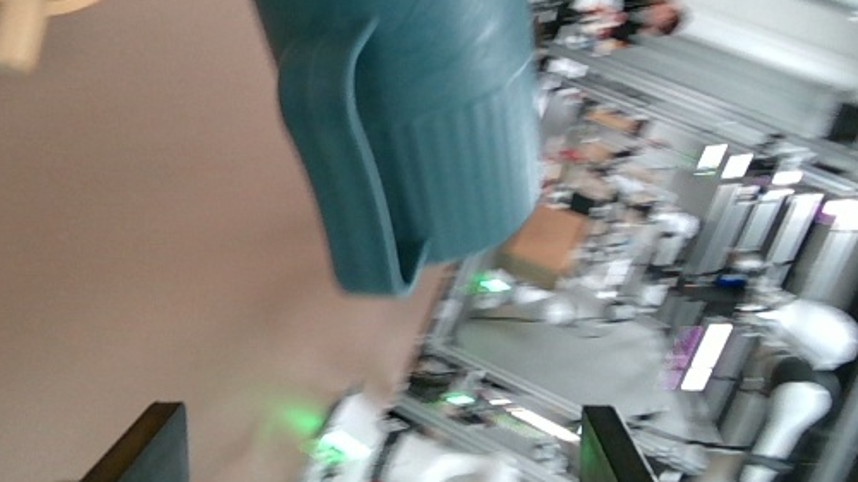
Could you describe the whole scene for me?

A teal mug with a ribbed section sits on a plain tan surface, with the tips of a gripper poking in at the bottom edge. Beyond it is a busy, lab-like room seen at a steep tilt, with metal frames, white robotic equipment, glowing green lights and lots of clutter. The background is blurry.

Determine whether the cup near column 405, row 107 is within 19 cm of the end-effector fingertips.

Yes.

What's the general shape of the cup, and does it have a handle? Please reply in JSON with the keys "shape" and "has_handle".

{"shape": "cylindrical", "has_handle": true}

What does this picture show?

It's a tilted view from a robot's gripper of a teal cup with a handle on a tan surface, with a cluttered, blurry workspace in the background.

